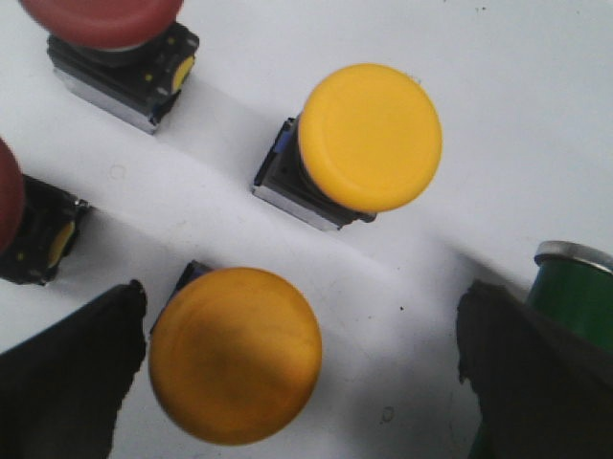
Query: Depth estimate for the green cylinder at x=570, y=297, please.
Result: 0.137m
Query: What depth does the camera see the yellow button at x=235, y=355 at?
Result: 0.104m
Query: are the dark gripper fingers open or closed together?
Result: they're open, with a wide gap between them.
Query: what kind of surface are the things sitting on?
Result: they're on a plain, light-coloured flat surface.
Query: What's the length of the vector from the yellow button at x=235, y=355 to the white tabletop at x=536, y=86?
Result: 0.198m
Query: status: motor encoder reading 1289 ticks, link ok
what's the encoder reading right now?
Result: the encoder reads 1289 ticks.
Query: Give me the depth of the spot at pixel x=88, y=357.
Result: 0.082m
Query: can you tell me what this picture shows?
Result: it's a close-up of several small black parts with round red, yellow and orange caps on a pale surface, with a green cylinder at the right and dark gripper fingers at the edges.
